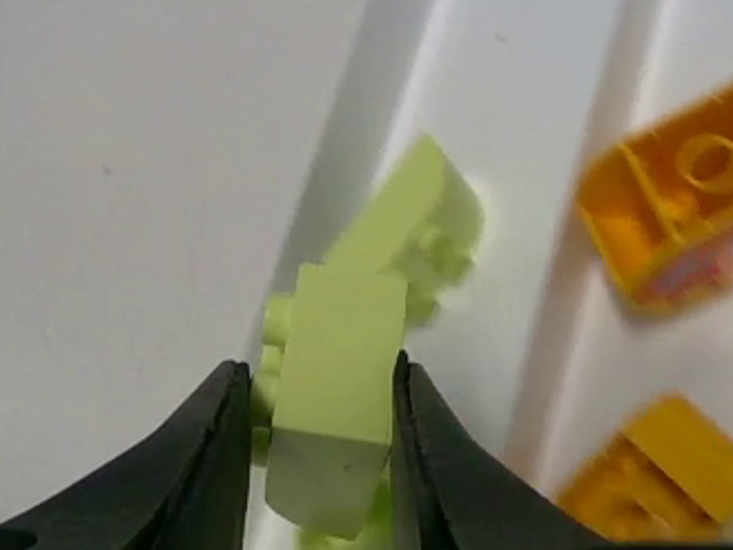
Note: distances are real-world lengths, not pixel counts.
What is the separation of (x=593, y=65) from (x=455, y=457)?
0.653 ft

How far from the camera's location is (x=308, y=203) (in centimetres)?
26.5

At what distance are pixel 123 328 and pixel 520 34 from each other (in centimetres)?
17.6

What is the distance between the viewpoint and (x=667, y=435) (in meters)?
0.203

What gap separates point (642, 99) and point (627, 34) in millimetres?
20

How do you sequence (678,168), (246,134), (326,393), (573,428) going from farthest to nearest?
(246,134) → (573,428) → (678,168) → (326,393)

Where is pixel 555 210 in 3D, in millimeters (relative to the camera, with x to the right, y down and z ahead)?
(56, -19, 258)

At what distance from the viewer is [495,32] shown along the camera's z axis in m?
0.293

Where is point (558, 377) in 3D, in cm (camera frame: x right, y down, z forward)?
(5.2, 2.8, 23.9)

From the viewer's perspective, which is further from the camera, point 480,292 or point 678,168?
point 480,292

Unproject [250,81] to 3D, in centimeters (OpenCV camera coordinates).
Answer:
(-4.5, -7.5, 34.1)

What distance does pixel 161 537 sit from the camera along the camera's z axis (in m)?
0.079

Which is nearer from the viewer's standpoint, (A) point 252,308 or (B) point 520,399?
(B) point 520,399

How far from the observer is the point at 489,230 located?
266 mm

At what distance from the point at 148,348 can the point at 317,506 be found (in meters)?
0.172

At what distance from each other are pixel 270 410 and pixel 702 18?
19.3 cm

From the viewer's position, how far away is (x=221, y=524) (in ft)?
0.349

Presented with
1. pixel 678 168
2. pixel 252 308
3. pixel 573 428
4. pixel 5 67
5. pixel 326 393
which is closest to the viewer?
pixel 326 393

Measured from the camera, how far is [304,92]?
0.326 m

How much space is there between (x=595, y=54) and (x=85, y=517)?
232mm

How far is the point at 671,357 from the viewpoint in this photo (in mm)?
227

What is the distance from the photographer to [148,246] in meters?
0.334

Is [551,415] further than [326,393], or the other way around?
[551,415]
